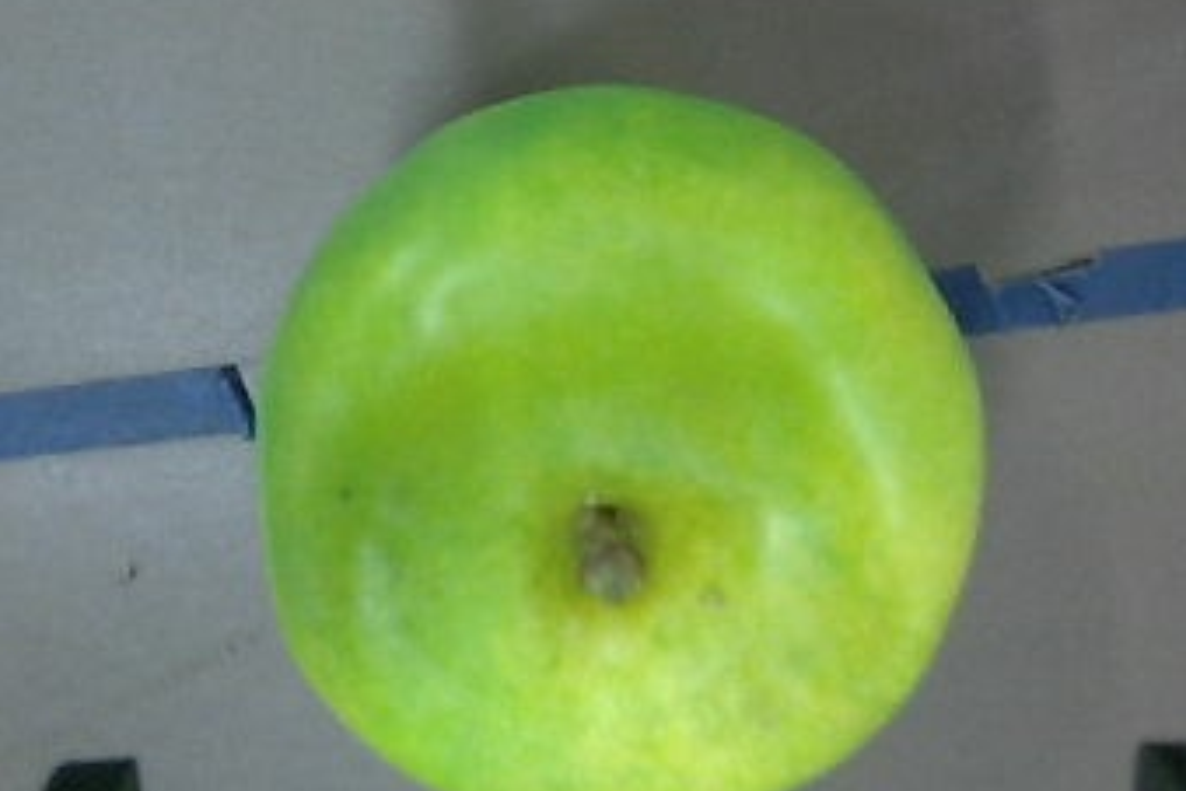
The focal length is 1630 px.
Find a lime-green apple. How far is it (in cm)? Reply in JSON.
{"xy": [620, 411], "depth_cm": 16.0}
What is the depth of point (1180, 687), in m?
0.23
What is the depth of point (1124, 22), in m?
0.21
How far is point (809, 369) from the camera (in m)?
0.16
